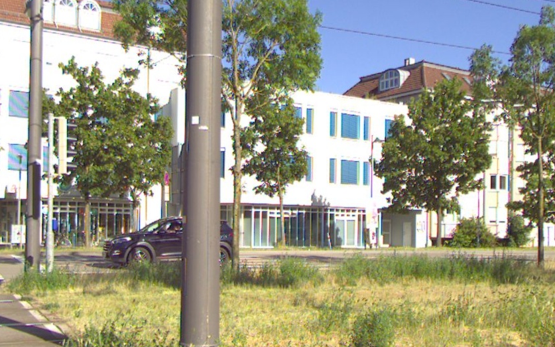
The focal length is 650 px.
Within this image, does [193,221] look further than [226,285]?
No

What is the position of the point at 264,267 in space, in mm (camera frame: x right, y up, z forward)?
(-310, -2034, 14697)

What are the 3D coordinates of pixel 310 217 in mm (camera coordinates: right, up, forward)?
(2317, -3112, 47741)

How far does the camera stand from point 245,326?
26.1 feet

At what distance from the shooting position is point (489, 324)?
8122 mm

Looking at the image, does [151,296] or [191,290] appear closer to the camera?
[191,290]

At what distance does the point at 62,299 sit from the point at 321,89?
40347 millimetres

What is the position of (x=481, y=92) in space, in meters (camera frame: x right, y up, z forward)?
(6.12, 2.31, 20.66)

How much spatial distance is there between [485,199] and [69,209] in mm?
36581

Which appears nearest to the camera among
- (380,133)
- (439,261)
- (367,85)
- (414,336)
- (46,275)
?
(414,336)

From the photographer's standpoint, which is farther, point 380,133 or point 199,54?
point 380,133

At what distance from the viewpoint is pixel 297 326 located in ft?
24.9

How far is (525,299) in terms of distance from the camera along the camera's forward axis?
7700 millimetres

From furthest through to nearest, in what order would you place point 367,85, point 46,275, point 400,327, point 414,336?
1. point 367,85
2. point 46,275
3. point 400,327
4. point 414,336

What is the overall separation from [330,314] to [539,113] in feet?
49.6

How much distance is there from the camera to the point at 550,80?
2020 centimetres

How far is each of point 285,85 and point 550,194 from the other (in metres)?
32.2

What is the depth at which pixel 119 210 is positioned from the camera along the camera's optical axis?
44.7 meters

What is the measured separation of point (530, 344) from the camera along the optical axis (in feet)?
21.4

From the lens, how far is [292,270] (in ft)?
48.9

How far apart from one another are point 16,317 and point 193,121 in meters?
4.93

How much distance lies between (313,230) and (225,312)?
3904 centimetres

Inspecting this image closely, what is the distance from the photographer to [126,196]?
147ft
